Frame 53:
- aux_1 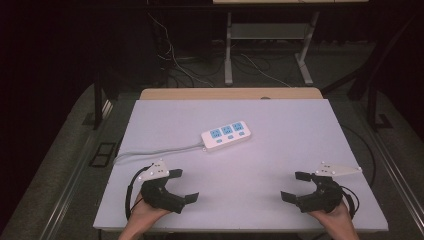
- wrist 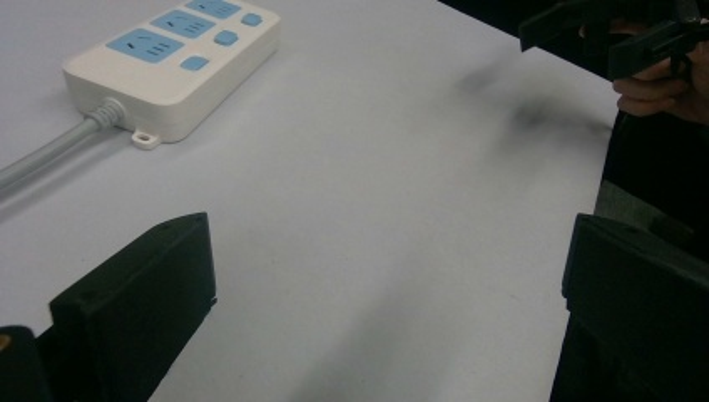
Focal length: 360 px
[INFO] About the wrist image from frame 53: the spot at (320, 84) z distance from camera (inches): 12
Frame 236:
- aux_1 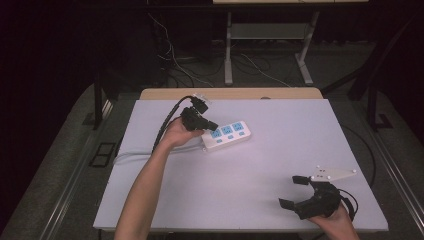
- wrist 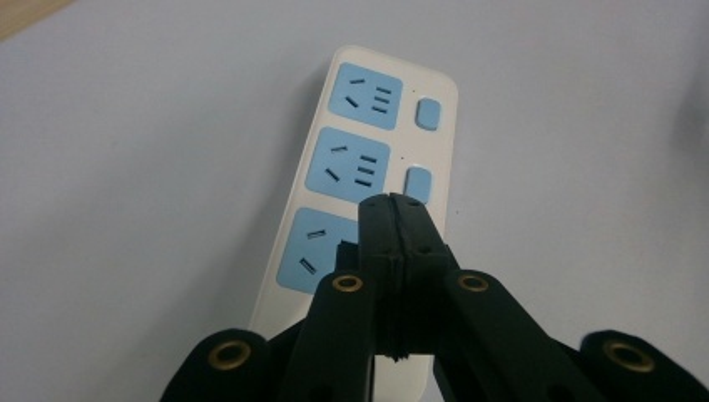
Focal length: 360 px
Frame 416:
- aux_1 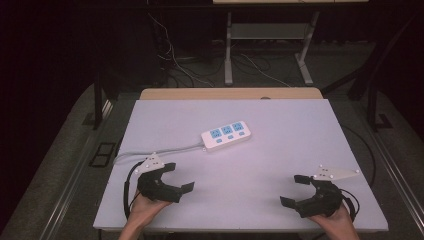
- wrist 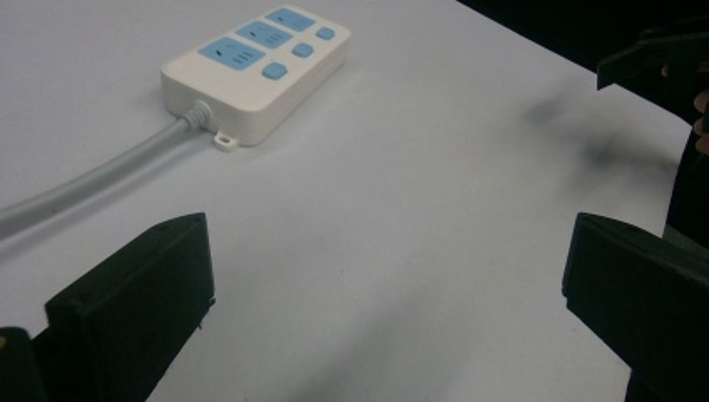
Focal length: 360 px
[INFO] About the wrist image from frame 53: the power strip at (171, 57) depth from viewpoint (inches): 9
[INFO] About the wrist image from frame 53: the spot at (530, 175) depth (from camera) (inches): 12
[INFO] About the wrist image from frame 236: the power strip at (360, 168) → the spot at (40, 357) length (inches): 6
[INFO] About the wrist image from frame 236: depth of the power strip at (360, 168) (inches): 7
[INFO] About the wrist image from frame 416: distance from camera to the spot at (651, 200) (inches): 12
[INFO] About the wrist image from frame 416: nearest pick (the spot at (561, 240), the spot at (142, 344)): spot at (142, 344)
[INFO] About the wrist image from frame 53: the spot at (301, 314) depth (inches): 7
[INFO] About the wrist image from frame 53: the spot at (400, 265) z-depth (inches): 8
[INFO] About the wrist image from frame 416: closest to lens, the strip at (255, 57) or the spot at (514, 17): strip at (255, 57)
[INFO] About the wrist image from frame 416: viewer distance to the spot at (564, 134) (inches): 14
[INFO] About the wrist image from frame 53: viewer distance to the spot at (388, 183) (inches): 10
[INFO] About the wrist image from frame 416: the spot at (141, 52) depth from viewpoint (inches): 11
